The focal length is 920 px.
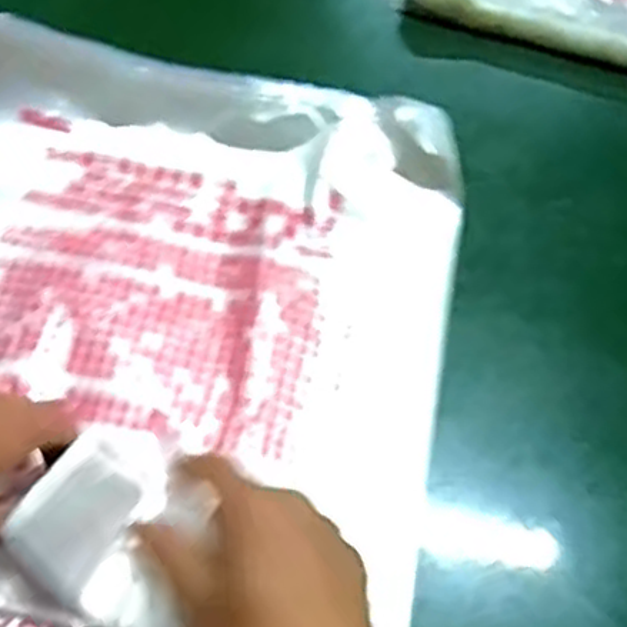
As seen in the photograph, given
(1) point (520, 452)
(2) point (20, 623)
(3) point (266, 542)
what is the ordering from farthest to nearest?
(1) point (520, 452)
(2) point (20, 623)
(3) point (266, 542)

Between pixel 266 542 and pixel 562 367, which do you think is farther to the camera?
pixel 562 367

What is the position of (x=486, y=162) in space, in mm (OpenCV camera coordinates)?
(103, -91, 542)

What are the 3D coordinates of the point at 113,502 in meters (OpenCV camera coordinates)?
(-0.083, 0.078, 0.395)

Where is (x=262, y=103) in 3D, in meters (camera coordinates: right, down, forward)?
(-0.029, -0.121, 0.522)

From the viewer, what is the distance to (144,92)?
1.706 ft

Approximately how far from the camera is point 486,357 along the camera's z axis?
1.557ft

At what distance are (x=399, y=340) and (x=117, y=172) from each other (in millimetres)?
186

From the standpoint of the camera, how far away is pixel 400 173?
0.512 m

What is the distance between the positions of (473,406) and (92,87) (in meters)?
0.277

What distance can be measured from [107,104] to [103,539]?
0.253 meters

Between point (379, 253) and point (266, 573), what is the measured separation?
206mm

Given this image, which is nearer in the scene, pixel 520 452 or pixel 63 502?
pixel 63 502

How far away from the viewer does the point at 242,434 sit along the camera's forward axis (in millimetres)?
437

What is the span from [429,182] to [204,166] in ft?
0.420

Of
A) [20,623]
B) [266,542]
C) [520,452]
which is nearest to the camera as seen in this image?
[266,542]

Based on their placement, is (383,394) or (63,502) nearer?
(63,502)

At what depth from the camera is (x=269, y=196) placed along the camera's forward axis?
516 millimetres

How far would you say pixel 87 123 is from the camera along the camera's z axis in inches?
20.67

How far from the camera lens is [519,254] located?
1.670 feet

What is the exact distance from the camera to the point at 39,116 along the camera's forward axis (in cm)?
52.1

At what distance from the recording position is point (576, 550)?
1.407 ft

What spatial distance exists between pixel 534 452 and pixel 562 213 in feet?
0.509
